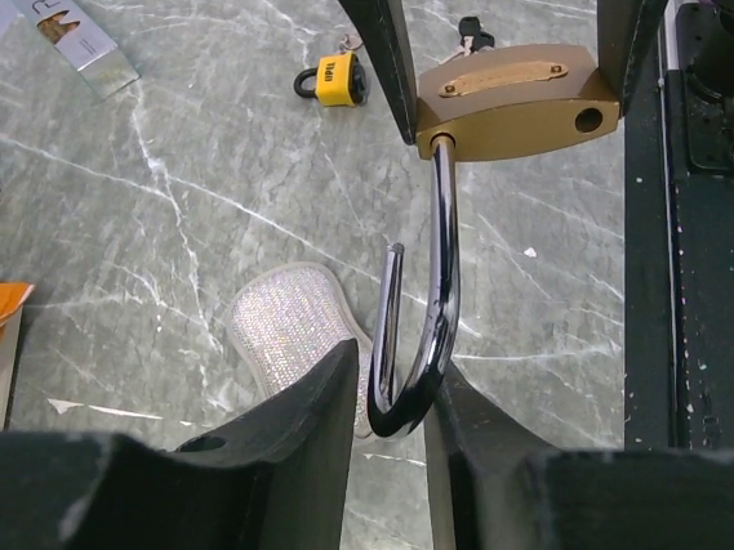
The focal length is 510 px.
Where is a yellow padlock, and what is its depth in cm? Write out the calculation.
Pixel: (339, 74)
Edge pixels: (330, 56), (330, 106)
Size in the image = 106 − 56 = 50 px
Actual size ≈ 4.8 cm
Depth = focal length × actual size / size in the image = 510 × 4.8 / 50 = 49.0 cm
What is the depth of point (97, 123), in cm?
51.3
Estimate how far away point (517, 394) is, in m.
0.356
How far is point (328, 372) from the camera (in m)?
0.116
